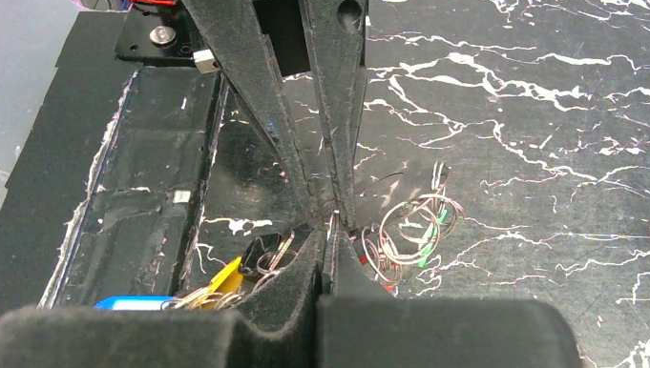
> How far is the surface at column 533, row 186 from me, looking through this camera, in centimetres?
About 27.6 cm.
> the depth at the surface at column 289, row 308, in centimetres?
About 7.9 cm.
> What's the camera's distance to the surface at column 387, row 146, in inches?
About 11.5 in.
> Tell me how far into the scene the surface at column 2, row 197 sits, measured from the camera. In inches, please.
About 10.6 in.
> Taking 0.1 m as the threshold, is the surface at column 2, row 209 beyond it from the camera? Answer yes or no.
Yes.
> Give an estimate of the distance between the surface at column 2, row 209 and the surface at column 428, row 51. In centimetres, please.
About 32.1 cm.
